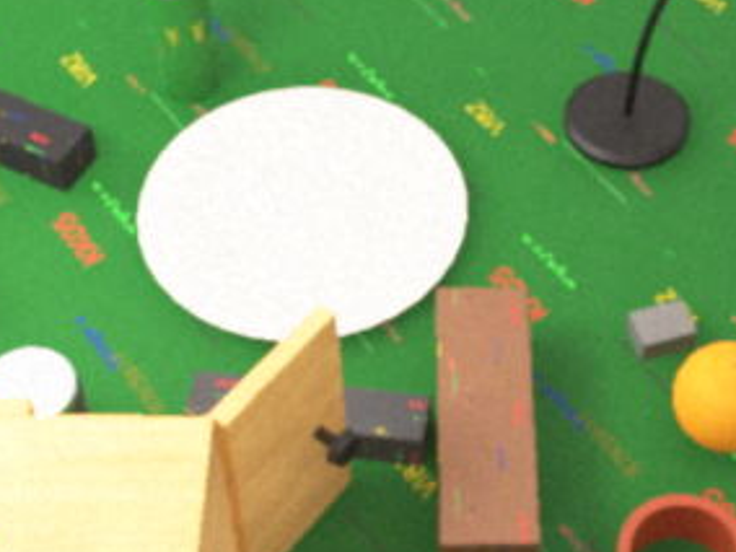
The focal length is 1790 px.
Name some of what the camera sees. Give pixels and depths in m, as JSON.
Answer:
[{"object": "box", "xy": [485, 439], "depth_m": 1.275}]

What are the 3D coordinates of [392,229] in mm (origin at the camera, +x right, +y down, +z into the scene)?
(20, -39, 1481)

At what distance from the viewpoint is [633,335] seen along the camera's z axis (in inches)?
55.09

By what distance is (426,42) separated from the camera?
5.303 feet

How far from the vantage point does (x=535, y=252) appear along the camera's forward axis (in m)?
1.465

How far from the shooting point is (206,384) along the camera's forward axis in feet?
4.444

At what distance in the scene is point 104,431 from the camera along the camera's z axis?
1.122 meters

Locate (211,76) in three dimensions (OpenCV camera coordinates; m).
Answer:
(-0.136, -0.174, 1.566)

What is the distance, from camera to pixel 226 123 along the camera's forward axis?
1.547 meters

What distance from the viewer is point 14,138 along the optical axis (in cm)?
150.7

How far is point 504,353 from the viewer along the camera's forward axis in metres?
1.319
